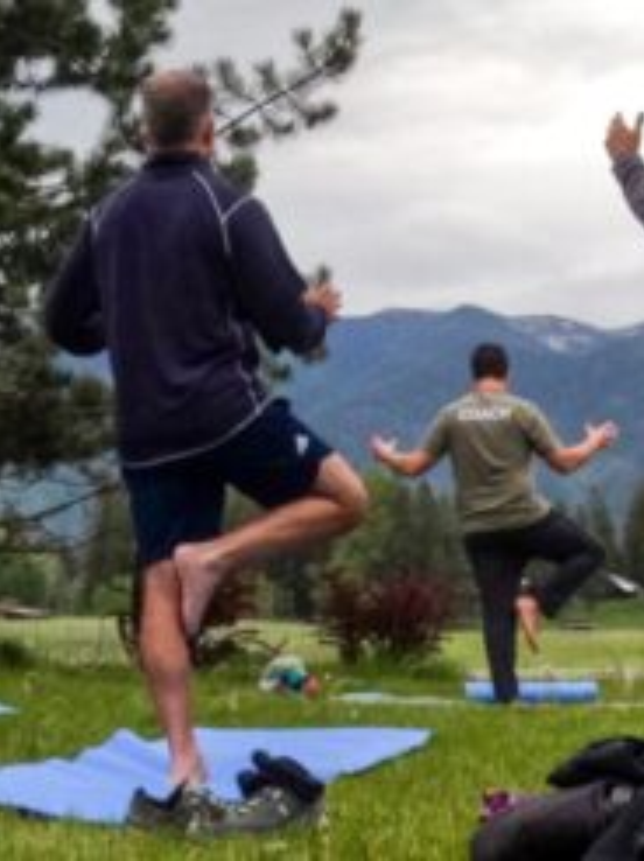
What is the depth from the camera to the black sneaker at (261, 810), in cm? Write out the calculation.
Edge pixels: (212, 809), (323, 807)
Real span across the line of sight ~ 23.6 cm
Span in pixels = sqrt((323 - 212)**2 + (809 - 807)**2) = 111 px
Focal length ~ 2350 px
Depth = focal length * real span / span in pixels = 2350 * 23.6 / 111 = 499.6 cm
